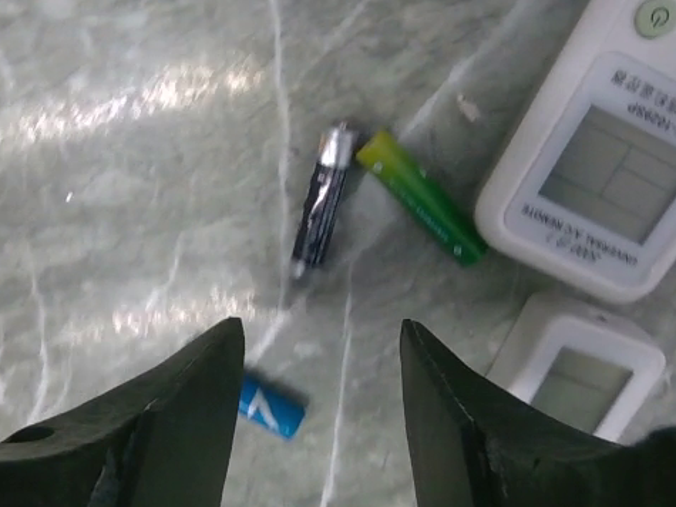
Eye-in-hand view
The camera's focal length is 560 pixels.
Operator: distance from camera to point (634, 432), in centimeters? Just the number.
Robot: 17.6
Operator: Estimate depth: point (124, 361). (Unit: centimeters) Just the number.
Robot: 18.0
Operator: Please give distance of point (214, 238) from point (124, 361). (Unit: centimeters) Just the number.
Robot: 5.3
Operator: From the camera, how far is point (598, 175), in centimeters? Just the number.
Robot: 12.8
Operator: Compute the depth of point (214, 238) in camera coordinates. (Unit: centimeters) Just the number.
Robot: 16.3
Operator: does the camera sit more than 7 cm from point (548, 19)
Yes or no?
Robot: Yes
